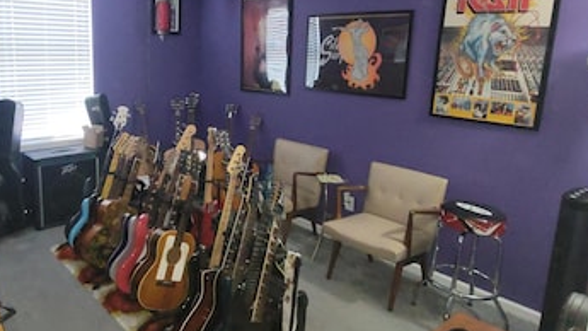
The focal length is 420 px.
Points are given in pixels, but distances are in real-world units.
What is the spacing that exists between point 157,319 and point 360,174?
2019 mm

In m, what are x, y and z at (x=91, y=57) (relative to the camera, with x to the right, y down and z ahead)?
(-2.01, -1.07, 3.76)

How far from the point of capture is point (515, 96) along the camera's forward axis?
2.93m

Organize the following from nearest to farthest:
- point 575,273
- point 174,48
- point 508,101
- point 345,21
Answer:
point 575,273 → point 508,101 → point 345,21 → point 174,48

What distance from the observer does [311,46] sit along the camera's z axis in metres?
3.80

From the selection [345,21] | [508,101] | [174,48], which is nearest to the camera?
[508,101]

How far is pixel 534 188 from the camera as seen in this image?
3.00 meters

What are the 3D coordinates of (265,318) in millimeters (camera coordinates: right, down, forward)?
(-169, 741, 2160)

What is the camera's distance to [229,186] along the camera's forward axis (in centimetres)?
259

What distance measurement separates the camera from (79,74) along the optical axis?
12.2ft

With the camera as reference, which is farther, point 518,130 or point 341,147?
point 341,147

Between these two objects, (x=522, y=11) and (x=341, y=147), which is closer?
(x=522, y=11)

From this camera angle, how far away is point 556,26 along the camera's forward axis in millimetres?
2732

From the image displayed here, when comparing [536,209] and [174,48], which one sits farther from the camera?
[174,48]

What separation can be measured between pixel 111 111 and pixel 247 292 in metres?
2.72

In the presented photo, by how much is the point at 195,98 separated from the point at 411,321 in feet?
9.78

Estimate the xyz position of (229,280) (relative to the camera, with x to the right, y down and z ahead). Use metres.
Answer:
(-0.34, 0.56, 2.09)

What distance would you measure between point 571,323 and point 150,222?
2.24 m

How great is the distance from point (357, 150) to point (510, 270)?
128cm

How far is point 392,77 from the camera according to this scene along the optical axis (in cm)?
339

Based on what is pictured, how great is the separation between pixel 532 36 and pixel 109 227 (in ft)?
9.71

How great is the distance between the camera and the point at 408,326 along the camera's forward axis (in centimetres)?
288

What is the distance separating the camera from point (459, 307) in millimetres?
3162
